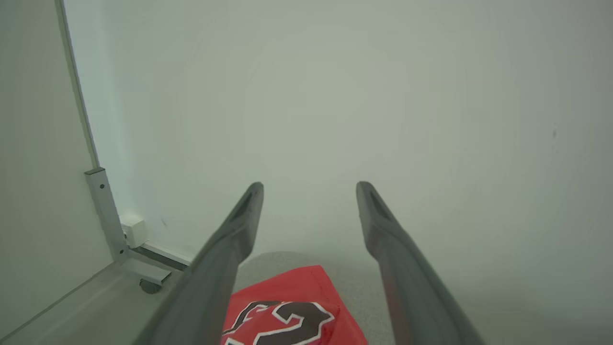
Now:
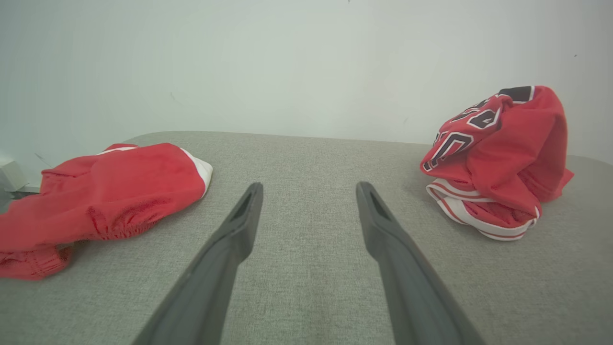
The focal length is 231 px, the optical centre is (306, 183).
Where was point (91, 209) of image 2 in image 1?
out of view
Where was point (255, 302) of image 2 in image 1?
out of view
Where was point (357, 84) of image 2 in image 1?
[541, 236]
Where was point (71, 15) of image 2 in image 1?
[228, 117]
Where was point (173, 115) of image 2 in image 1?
[295, 221]
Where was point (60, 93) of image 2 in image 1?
[198, 178]
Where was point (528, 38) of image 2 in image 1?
out of view
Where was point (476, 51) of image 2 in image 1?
out of view
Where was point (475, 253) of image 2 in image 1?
out of view
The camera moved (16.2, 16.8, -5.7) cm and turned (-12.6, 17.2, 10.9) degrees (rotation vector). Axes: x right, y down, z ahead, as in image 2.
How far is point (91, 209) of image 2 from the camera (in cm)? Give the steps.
Same point in image 1: out of view, so can't triangulate
Depth by eye: about 17.9 cm
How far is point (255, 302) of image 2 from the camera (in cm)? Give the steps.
Same point in image 1: out of view, so can't triangulate
Depth by eye: about 17.7 cm
